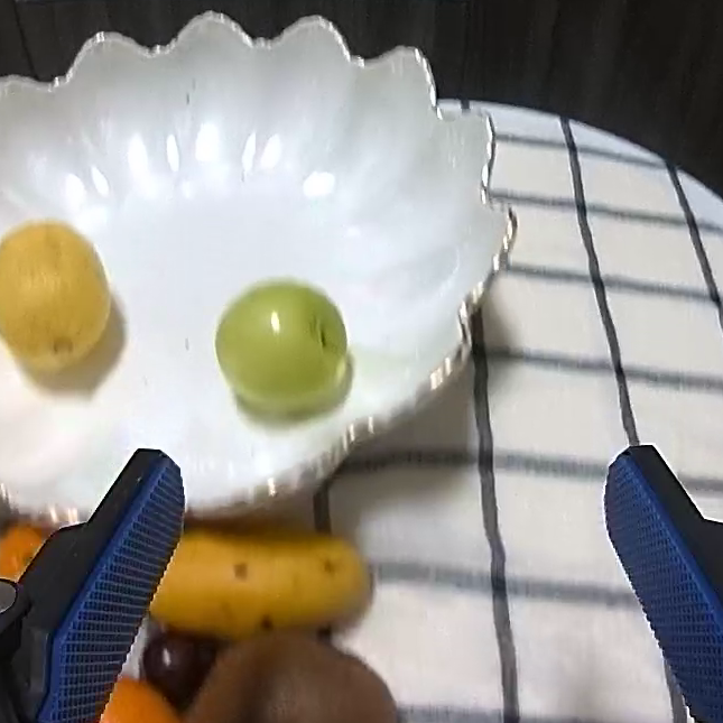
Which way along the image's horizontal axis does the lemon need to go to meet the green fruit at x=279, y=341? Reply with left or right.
Right

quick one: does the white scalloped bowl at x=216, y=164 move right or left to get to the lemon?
Left

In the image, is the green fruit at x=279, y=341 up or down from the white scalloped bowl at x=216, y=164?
Down

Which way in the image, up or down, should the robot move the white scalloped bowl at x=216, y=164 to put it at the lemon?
Down

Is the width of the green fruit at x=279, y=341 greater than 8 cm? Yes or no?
No

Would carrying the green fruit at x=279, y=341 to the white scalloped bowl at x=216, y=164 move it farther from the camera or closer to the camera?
Farther

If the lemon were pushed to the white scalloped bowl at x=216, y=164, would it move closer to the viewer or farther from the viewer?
Farther

